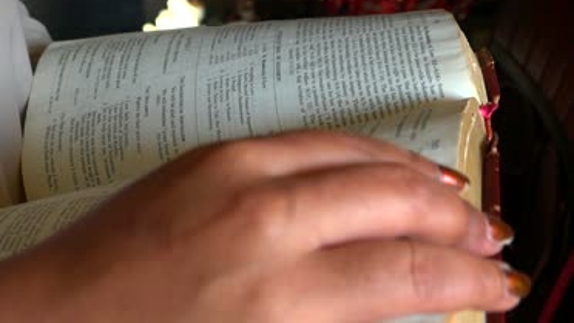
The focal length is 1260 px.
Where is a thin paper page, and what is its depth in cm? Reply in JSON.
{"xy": [227, 88], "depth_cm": 53.4}
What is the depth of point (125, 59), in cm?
57.4
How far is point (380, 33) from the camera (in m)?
0.54
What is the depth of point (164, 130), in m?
0.53
